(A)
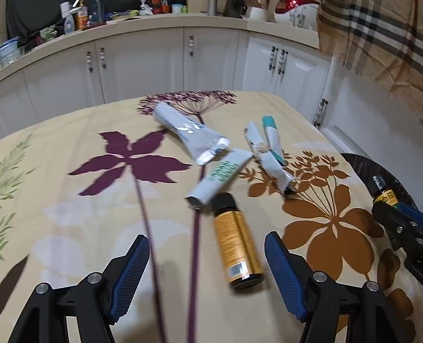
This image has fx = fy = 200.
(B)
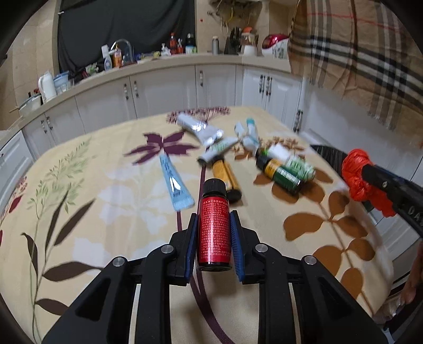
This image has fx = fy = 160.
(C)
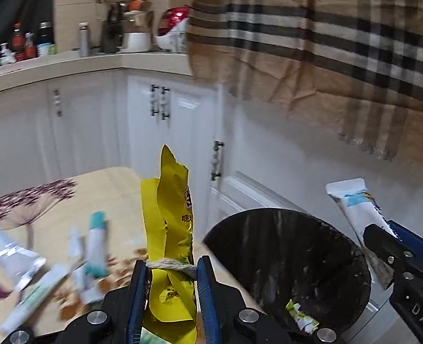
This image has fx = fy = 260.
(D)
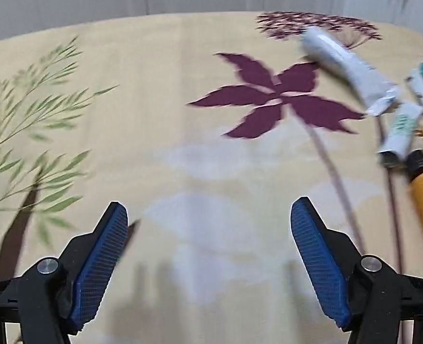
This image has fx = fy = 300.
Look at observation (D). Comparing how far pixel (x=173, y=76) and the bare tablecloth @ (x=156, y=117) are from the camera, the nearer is the bare tablecloth @ (x=156, y=117).
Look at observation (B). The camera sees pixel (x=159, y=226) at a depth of 158 mm.
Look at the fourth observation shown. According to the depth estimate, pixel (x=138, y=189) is 173 mm from the camera.
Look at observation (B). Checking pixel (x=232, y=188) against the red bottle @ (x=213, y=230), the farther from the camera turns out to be pixel (x=232, y=188).
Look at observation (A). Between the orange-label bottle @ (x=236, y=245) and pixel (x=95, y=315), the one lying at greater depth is the orange-label bottle @ (x=236, y=245).
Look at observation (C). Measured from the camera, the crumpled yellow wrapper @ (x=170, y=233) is 113 mm away.
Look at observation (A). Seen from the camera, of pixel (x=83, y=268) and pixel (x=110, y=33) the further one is pixel (x=110, y=33).
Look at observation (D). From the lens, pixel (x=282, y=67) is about 253 mm away.
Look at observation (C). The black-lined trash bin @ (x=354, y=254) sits 373 mm from the camera.
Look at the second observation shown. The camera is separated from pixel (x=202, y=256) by 91 mm.
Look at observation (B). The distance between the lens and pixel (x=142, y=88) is 869 mm.
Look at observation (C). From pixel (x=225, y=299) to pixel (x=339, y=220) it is 475 mm.
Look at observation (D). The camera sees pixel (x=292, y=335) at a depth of 121 mm.
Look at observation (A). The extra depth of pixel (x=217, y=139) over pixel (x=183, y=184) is 30 mm.
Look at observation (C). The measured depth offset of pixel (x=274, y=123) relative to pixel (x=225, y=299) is 473 mm.
